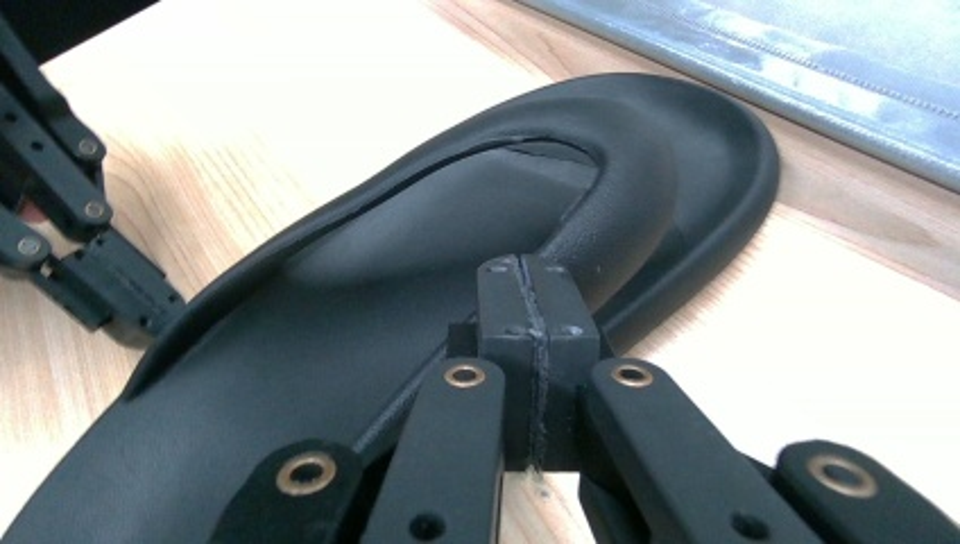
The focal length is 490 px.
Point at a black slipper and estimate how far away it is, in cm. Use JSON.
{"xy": [268, 377], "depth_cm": 15.4}
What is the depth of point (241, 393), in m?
0.152
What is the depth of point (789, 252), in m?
0.164
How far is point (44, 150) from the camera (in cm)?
15.8
